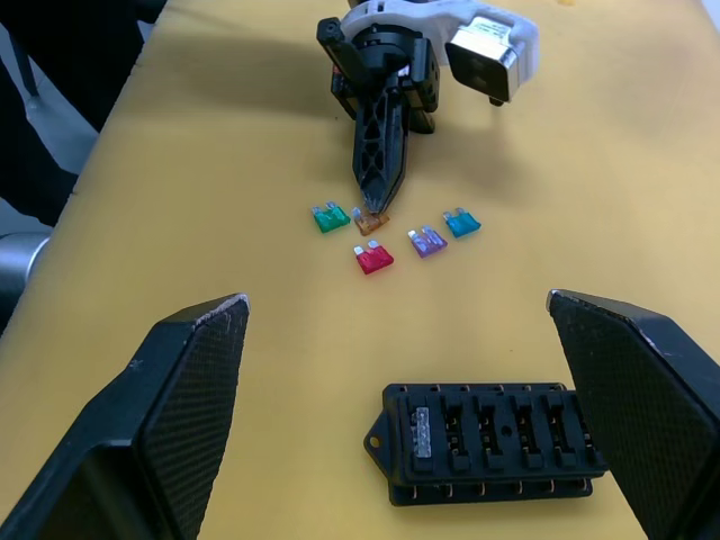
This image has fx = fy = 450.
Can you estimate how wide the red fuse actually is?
1.7 centimeters
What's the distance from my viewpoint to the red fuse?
Roughly 24.3 centimeters.
